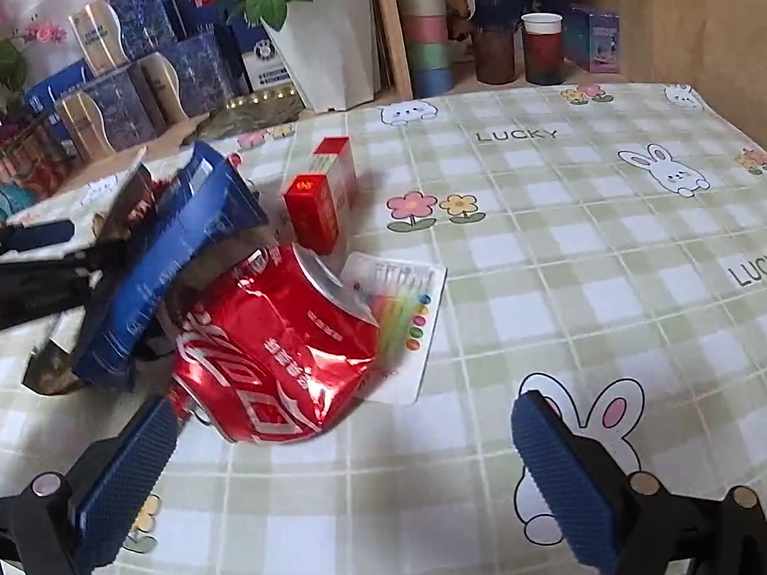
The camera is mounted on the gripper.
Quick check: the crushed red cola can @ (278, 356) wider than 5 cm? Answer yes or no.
Yes

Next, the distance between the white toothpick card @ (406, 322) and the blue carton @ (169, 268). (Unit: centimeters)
14.2 cm

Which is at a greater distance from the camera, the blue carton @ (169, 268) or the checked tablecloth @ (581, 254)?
The checked tablecloth

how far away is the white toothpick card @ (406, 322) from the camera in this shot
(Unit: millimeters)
256 mm

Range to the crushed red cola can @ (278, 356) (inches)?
8.3 in

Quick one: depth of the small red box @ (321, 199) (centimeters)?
29.3 cm

